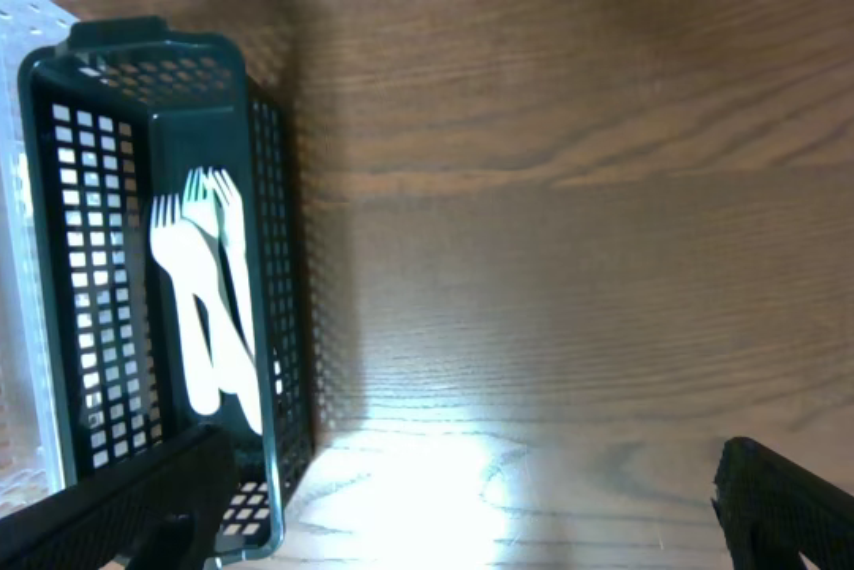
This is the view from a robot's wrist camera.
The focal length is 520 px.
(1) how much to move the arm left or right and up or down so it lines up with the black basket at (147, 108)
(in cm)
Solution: left 22.2 cm and up 3.5 cm
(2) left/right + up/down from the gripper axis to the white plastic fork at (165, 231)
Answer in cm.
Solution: left 21.0 cm and down 4.2 cm
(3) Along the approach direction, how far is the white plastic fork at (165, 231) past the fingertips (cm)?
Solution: 25.7 cm
